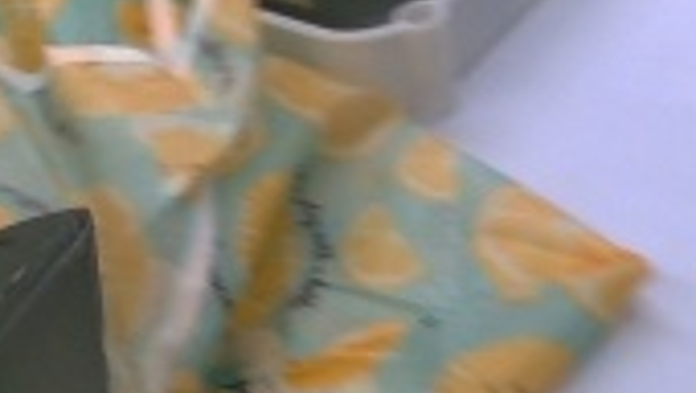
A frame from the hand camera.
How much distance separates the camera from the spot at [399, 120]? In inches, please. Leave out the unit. 10.9
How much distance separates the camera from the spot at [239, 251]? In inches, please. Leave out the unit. 9.2
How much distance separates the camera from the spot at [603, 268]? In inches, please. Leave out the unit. 8.7
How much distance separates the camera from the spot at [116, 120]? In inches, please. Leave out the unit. 9.0
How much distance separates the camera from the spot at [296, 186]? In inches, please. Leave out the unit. 10.0
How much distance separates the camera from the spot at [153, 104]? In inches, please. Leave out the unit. 9.2
